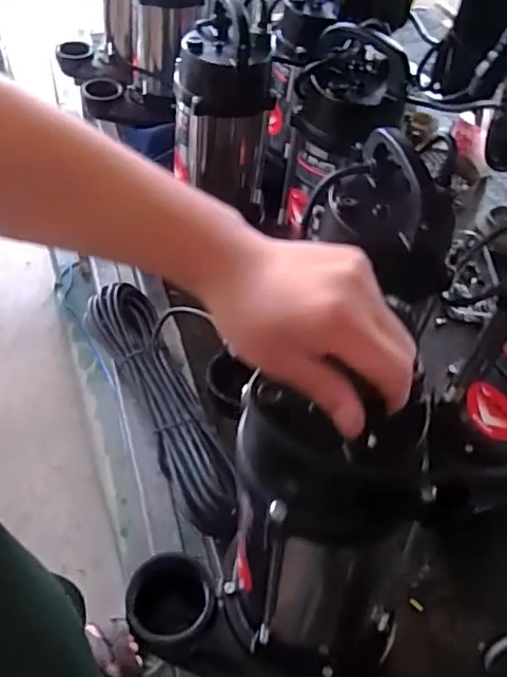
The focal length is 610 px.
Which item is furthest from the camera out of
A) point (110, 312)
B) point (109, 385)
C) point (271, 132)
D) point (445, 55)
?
point (109, 385)

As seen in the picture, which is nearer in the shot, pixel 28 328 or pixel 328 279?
pixel 328 279

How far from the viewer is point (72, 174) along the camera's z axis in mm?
359

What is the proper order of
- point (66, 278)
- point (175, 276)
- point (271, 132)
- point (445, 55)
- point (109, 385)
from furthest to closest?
point (66, 278) > point (109, 385) > point (271, 132) > point (445, 55) > point (175, 276)

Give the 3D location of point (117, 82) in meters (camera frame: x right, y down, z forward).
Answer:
(-0.250, -0.470, 1.032)

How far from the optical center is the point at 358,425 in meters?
0.340

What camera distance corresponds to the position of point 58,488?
1458mm

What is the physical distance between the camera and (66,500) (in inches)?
56.79

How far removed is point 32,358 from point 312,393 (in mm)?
1500

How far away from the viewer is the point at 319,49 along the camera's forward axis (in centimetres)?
64.7

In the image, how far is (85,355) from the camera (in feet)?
5.616

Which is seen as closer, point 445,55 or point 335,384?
point 335,384

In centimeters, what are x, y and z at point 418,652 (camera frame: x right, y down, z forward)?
(15.8, 29.6, 66.2)

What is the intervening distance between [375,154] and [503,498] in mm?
380

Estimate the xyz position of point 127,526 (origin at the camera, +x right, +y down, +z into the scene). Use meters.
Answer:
(-0.289, 0.406, 1.427)

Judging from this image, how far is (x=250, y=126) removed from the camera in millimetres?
882

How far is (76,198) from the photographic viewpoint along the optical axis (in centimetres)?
36.7

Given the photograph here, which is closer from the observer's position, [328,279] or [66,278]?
[328,279]

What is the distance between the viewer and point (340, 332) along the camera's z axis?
32.6cm

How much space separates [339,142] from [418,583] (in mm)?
477

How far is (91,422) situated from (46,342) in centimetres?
31.2

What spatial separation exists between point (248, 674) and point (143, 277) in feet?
1.711

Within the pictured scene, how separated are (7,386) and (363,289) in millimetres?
1498
